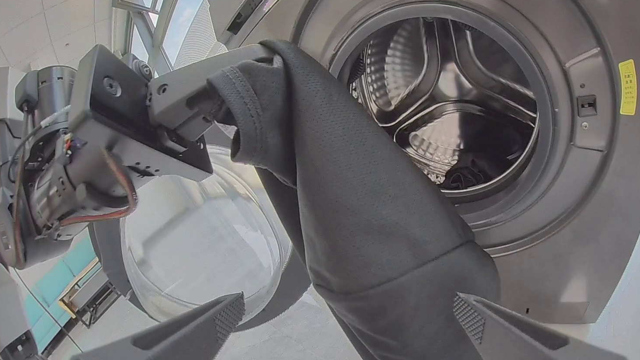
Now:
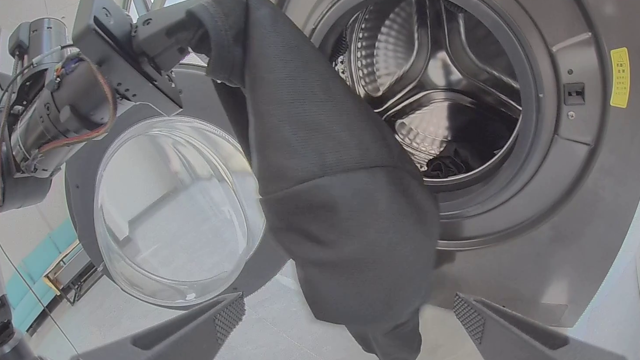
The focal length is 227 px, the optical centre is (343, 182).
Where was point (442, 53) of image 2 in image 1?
[452, 64]
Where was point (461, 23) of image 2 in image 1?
[468, 34]
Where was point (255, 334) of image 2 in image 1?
[281, 352]
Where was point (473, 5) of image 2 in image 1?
[491, 28]
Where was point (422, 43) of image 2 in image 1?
[432, 56]
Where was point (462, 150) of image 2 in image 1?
[479, 160]
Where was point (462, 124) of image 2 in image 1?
[474, 132]
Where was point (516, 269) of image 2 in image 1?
[539, 272]
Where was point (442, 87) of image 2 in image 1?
[454, 98]
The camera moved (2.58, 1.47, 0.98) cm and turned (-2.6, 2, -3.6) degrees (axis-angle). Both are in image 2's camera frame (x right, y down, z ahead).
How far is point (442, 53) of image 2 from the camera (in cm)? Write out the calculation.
Same point in image 1: (452, 64)
Lens distortion: too large to triangulate
Depth: about 42.4 cm
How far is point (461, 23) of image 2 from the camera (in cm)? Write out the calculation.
Same point in image 1: (468, 34)
Lens distortion: too large to triangulate
Depth: about 36.8 cm
